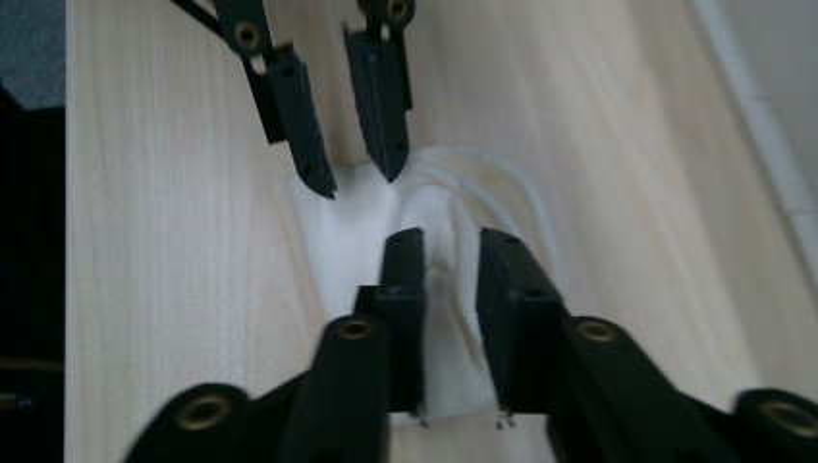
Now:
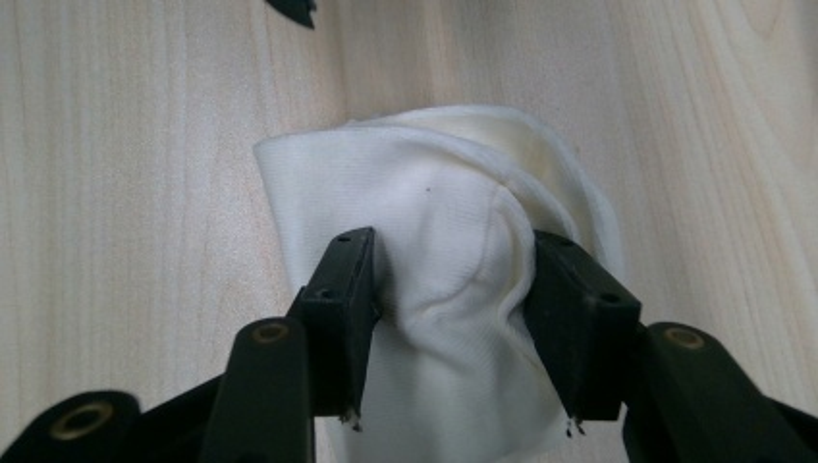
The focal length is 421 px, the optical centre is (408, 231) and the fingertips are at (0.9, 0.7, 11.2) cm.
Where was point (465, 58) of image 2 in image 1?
[433, 122]
